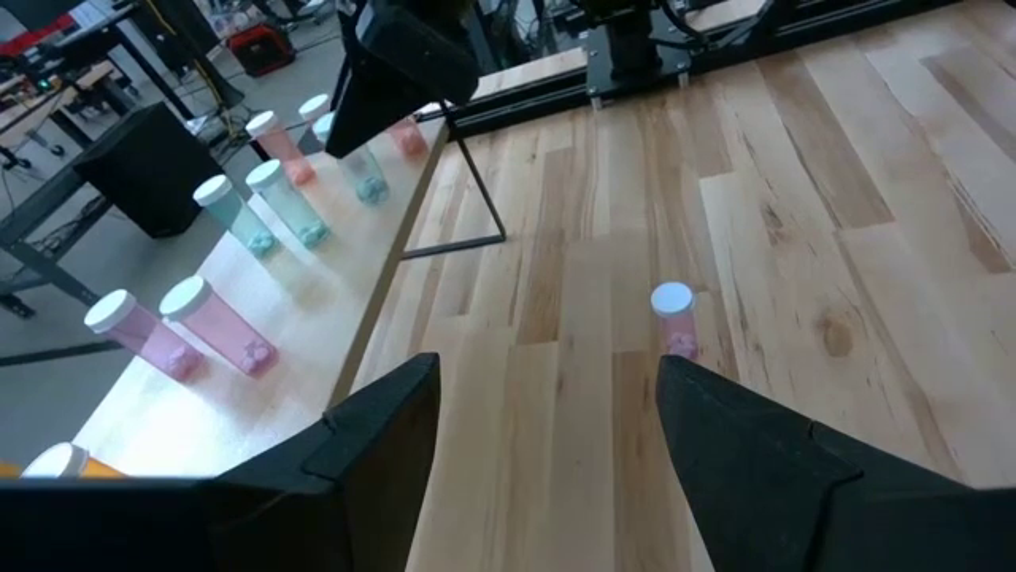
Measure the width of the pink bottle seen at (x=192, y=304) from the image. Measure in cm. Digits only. 2
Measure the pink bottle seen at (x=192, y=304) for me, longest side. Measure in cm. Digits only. 7
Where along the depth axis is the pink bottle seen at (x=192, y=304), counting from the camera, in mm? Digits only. 273
